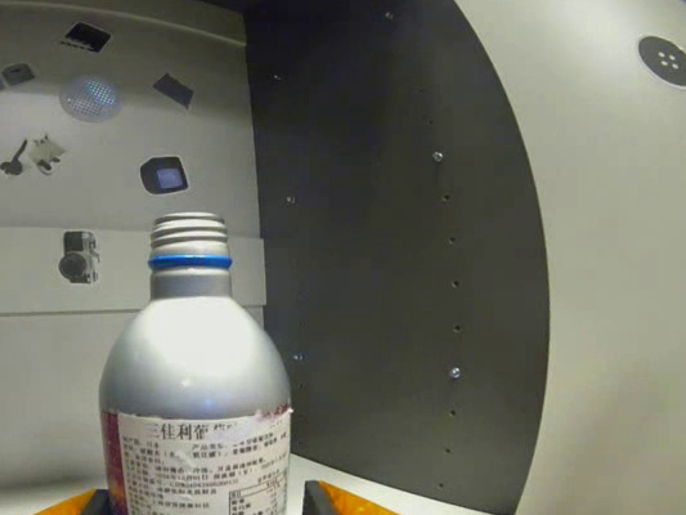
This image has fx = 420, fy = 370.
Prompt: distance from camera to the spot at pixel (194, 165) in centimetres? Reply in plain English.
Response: The depth is 37.4cm.

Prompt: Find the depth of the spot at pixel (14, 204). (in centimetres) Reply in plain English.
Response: 24.0cm.

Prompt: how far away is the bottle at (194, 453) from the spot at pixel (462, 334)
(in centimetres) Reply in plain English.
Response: Close to 20.9cm.

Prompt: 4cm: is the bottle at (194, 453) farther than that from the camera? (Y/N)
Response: Y.

